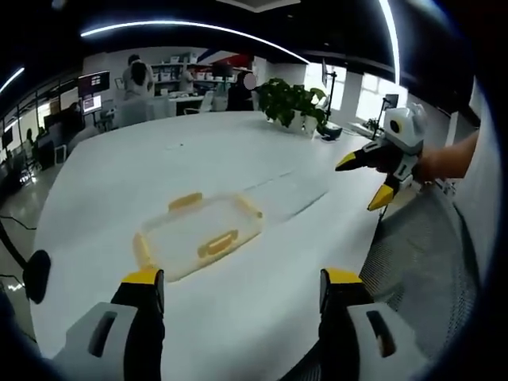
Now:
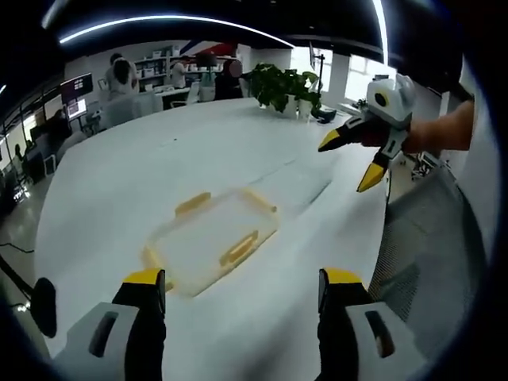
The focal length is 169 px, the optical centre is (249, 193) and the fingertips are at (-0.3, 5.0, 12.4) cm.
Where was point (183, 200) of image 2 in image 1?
[177, 197]
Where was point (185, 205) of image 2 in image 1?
[178, 201]
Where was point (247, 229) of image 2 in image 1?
[227, 228]
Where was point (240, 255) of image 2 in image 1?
[220, 250]
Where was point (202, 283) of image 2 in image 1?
[181, 271]
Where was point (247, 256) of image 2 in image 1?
[226, 253]
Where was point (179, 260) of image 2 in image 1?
[165, 249]
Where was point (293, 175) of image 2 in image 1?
[287, 186]
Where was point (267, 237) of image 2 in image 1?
[248, 238]
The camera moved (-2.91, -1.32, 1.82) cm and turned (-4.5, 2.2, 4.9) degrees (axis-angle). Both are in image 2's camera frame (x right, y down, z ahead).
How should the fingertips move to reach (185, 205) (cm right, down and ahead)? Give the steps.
Match in image 1: (178, 201)
Lens distortion: too large to triangulate
Depth ≈ 21.8 cm
Right of the camera ≈ -8.8 cm
Down from the camera ≈ 1.7 cm
From the fingertips = (right, down, depth) - fingertips = (-8.8, 1.7, 21.8) - (-0.3, 5.0, 12.4) = (-8.5, -3.3, 9.4) cm
Would closing now pinch that exact spot? no
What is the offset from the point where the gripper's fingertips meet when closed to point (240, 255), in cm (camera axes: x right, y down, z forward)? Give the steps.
Match in image 1: (220, 250)
Lens distortion: small
Without the rotation = (220, 250) rotated by (4.5, -2.2, -4.9) degrees = (218, 238)
Shift in x = 218 - 240 = -22 px
Pixels from centre = 218 - 249 = -31 px
Depth = (focal length × move right - pixels from centre × move ahead) / shift = (169 × (-2.91) - (-31) × 1.82) / (-22) = (-491.79 - (-56.42)) / (-22) = -435.37 / (-22) = 19.8 cm
Right of the camera ≈ -1.1 cm
Down from the camera ≈ 7.7 cm
From the fingertips = (right, down, depth) - fingertips = (-1.1, 7.7, 19.8) - (-0.3, 5.0, 12.4) = (-0.8, 2.7, 7.4) cm
Would closing now pinch that exact spot? no
